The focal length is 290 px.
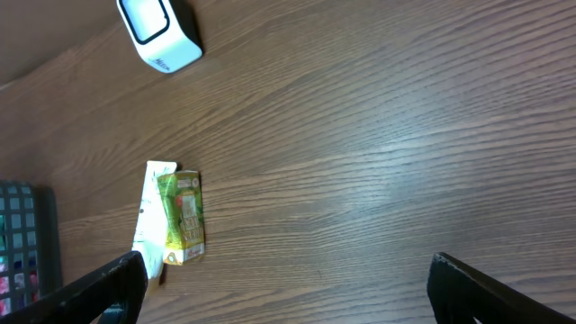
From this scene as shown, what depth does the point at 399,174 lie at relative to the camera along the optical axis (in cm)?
35.0

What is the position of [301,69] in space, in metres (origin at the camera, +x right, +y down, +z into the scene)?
(0.022, -0.128, 0.412)

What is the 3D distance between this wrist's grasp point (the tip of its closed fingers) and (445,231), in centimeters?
29.6

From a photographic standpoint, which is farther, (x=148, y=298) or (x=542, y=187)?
(x=148, y=298)

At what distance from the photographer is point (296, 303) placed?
391mm

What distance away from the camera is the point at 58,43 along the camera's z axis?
0.640 m

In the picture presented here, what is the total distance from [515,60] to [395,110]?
0.130 m

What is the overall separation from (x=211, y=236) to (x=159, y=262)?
0.280ft

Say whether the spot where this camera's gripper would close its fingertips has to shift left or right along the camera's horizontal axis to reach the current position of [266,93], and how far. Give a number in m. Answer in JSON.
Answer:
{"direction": "left", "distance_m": 0.027}

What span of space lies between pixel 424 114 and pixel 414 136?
2.8 cm

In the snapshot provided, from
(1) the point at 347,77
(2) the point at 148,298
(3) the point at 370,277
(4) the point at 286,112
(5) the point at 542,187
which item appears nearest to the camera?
(5) the point at 542,187

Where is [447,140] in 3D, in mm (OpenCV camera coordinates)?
(186, -23, 331)

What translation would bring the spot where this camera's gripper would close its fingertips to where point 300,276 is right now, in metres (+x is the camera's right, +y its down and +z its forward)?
(0.020, 0.121, 0.297)

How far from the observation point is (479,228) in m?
0.313

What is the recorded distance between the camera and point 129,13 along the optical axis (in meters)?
0.449

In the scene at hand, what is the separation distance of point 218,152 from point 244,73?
0.130 metres

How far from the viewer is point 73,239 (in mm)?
593

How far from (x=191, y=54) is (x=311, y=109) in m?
0.227

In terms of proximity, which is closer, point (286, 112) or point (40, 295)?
point (286, 112)

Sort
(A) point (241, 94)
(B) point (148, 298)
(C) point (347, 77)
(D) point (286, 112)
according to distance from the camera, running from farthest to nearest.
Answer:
(B) point (148, 298), (A) point (241, 94), (D) point (286, 112), (C) point (347, 77)

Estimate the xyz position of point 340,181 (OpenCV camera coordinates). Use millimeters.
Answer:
(72, 27, 378)

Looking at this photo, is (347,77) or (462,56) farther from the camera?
(347,77)

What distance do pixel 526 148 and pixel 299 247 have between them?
28.3 centimetres

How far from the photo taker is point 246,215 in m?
0.432

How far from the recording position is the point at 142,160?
0.527m

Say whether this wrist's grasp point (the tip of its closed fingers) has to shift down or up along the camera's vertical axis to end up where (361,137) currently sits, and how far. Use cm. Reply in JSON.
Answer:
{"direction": "up", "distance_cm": 6.5}

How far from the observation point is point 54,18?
57.6cm
